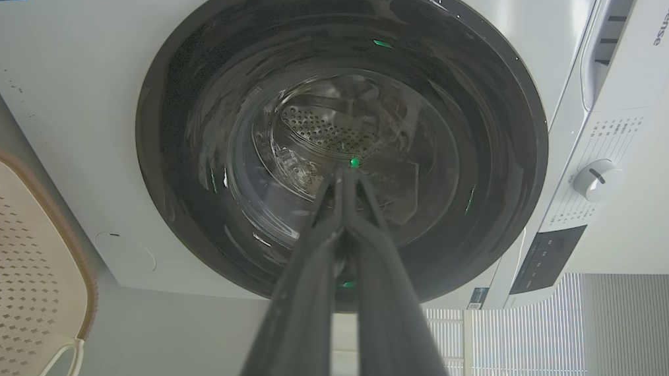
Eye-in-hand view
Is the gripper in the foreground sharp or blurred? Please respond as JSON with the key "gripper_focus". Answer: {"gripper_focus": "blurred"}
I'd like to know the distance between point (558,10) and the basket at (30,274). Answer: Approximately 720 millimeters.
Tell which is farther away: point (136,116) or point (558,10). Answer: Point (136,116).
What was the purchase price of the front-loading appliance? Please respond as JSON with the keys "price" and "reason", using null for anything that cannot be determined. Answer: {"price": null, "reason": "The purchase price cannot be determined from the photo."}
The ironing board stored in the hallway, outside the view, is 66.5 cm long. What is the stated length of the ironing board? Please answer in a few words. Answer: 66.5 cm
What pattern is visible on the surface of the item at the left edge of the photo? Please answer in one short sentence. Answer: It has a regular pattern of small holes.
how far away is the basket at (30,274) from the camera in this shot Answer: Approximately 453 millimeters.
